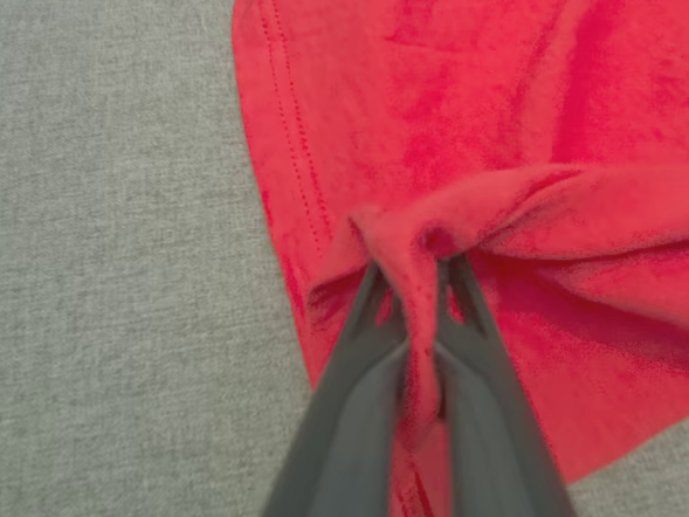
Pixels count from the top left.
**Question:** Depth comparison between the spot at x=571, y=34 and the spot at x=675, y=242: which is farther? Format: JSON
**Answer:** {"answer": "spot at x=571, y=34"}

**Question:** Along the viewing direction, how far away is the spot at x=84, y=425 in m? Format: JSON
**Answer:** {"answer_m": 0.145}

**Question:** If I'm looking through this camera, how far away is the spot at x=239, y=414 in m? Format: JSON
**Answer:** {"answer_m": 0.144}

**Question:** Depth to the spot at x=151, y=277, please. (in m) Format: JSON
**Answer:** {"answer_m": 0.158}

